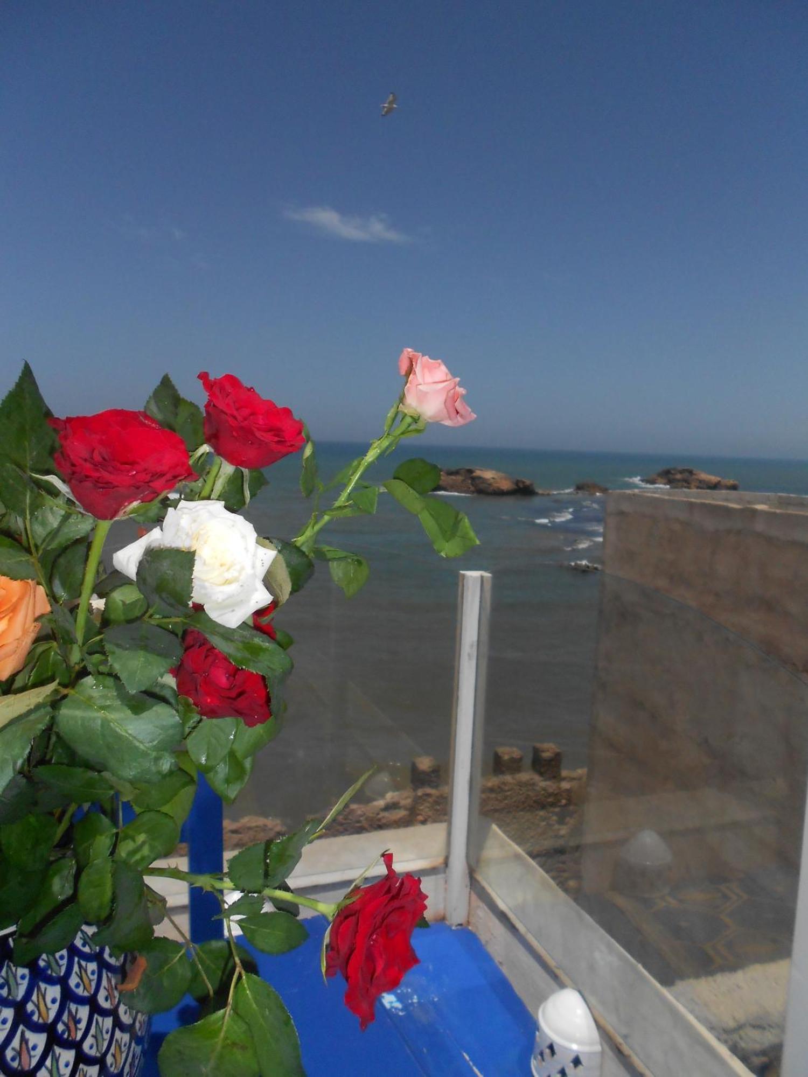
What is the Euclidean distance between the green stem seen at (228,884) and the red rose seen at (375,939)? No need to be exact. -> 0.10 m.
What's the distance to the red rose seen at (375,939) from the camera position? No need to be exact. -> 0.51 m.
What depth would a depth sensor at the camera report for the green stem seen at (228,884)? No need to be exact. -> 0.56 m.
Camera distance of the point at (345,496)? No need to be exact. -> 0.58 m.
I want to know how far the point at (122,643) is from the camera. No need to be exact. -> 0.49 m.
